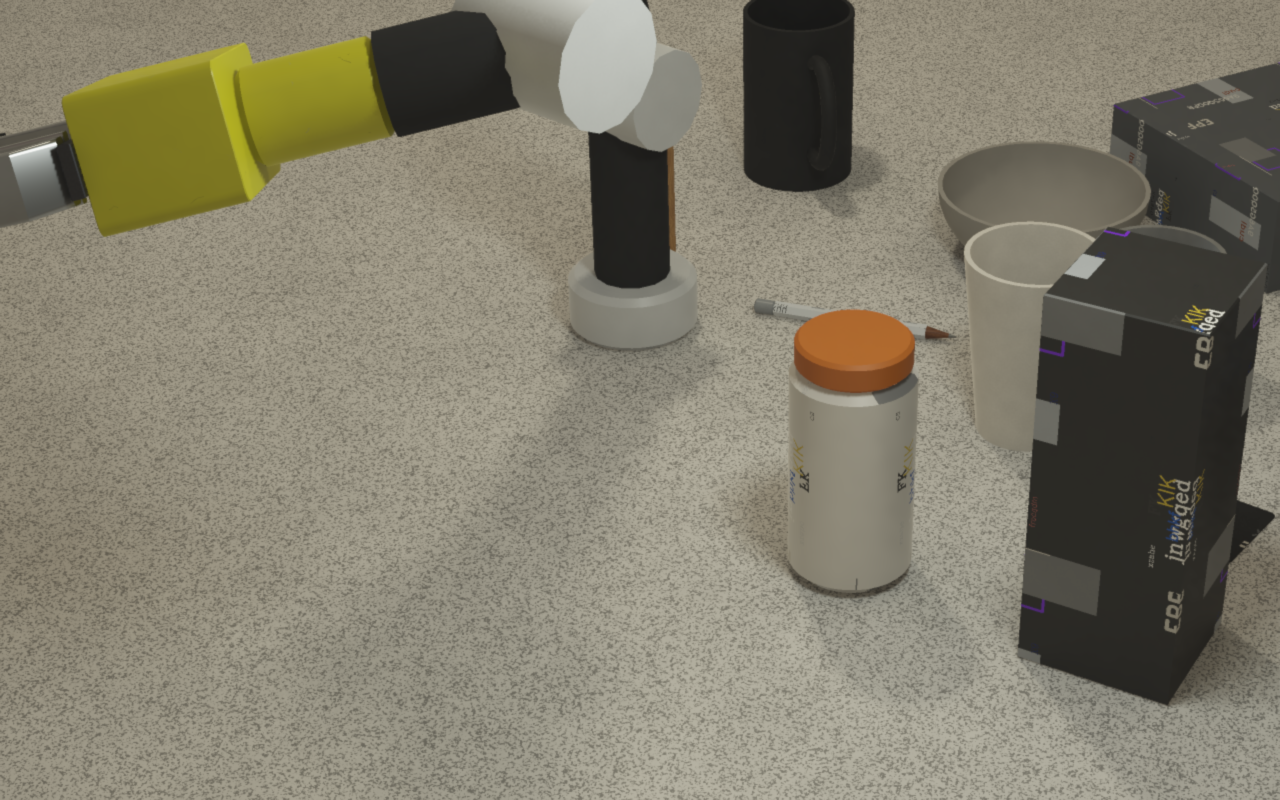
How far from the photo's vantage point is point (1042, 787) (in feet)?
3.321

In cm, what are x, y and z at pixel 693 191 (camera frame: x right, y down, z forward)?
(3.6, -13.9, 152.7)

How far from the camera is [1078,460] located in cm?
101.9

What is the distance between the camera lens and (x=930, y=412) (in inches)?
50.46

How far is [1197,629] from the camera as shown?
1.070 meters

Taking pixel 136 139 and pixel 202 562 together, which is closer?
pixel 136 139

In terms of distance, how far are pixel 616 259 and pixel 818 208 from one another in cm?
21.6

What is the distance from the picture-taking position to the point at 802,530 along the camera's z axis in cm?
112.8

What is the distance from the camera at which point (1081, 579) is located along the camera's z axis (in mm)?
1049

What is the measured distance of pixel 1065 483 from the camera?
1.029 meters

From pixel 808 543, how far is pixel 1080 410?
17.7 centimetres

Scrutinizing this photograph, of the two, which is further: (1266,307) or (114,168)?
(1266,307)

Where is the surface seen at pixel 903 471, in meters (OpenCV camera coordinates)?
(0.127, 0.035, 1.107)

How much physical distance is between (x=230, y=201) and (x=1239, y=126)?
0.769 m

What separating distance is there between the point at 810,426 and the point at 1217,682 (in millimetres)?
224

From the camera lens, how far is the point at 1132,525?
1020mm

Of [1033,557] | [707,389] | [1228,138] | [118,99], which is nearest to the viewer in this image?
[118,99]
